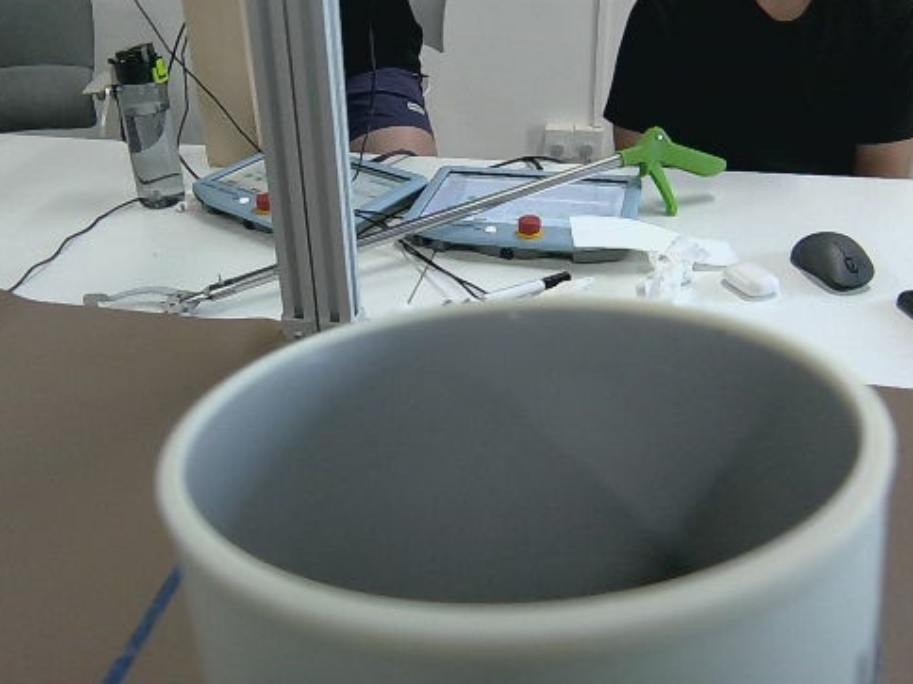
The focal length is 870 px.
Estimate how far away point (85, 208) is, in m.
1.304
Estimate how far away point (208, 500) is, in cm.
11.4
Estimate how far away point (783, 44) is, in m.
1.317
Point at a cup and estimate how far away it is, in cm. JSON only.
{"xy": [572, 505], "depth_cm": 14.0}
